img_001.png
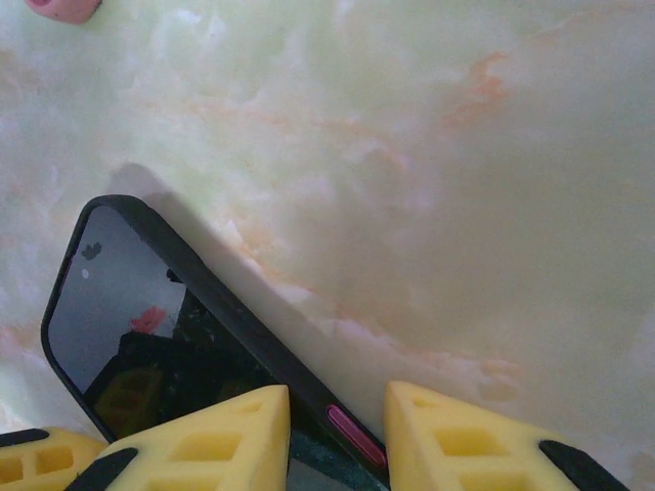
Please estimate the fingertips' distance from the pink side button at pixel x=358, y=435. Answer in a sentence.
From the end effector fingertips to the pink side button at pixel x=358, y=435 it is 10 millimetres.
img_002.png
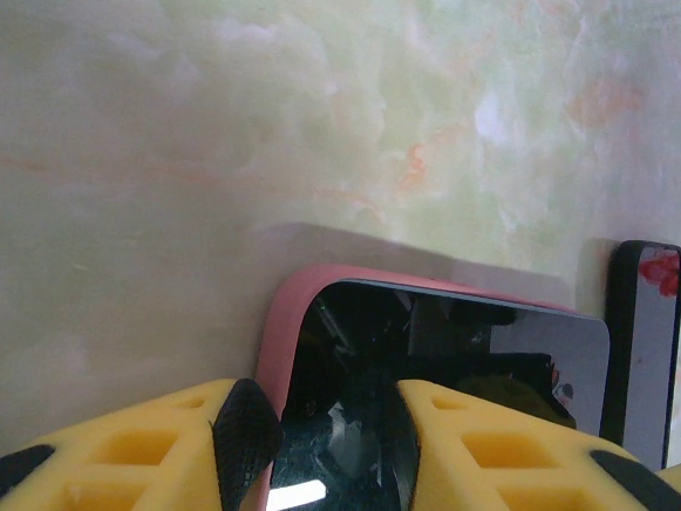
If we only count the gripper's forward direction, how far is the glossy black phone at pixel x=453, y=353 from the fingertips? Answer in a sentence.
The remaining forward travel before the fingers are even with the glossy black phone at pixel x=453, y=353 is 21 millimetres.
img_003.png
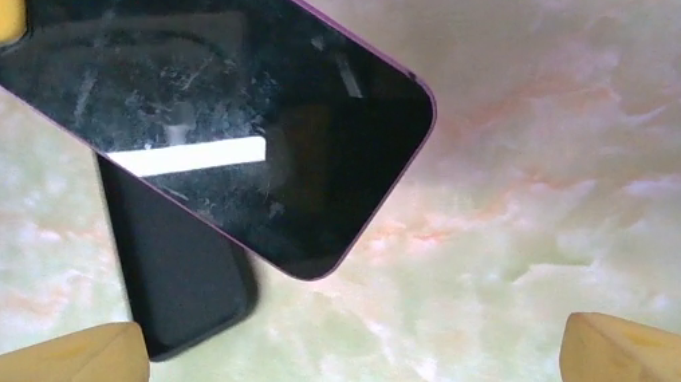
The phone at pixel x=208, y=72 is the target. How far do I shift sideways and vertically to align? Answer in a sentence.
Aligning the claw with the phone at pixel x=208, y=72 in the tool frame takes 40 millimetres left and 27 millimetres up.
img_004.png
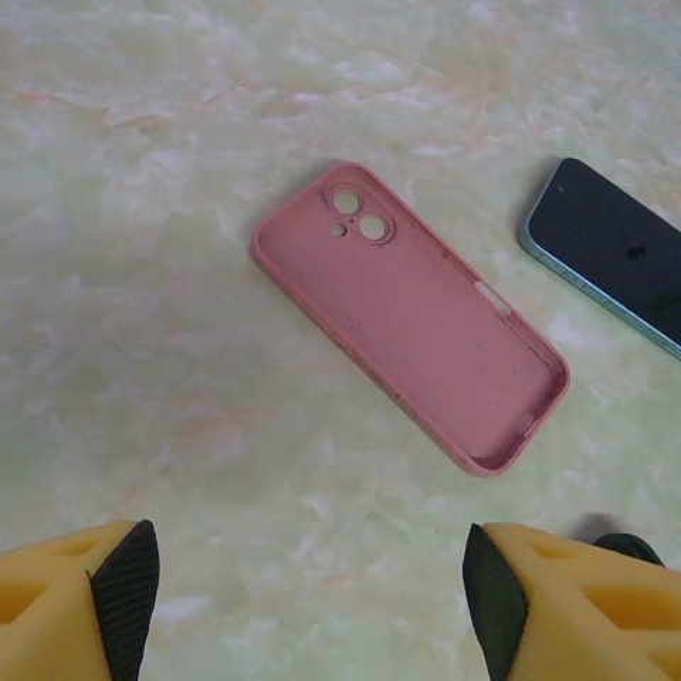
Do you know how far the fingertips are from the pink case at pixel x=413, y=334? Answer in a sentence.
From the fingertips, the distance to the pink case at pixel x=413, y=334 comes to 166 millimetres.
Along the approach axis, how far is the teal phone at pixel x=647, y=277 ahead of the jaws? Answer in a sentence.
The remaining forward travel before the fingers are even with the teal phone at pixel x=647, y=277 is 205 millimetres.
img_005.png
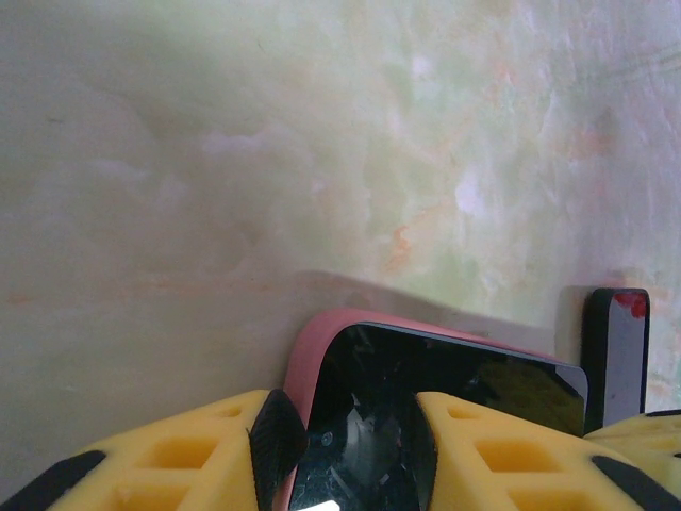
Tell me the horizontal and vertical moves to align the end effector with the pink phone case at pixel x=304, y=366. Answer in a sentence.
To line the gripper up with the pink phone case at pixel x=304, y=366, it should move 9 millimetres left and 3 millimetres up.
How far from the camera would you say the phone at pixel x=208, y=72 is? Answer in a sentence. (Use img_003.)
The phone at pixel x=208, y=72 is at a depth of 147 millimetres.
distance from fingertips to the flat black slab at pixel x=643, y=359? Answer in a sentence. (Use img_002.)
Measured at the fingertips, my distance to the flat black slab at pixel x=643, y=359 is 207 millimetres.
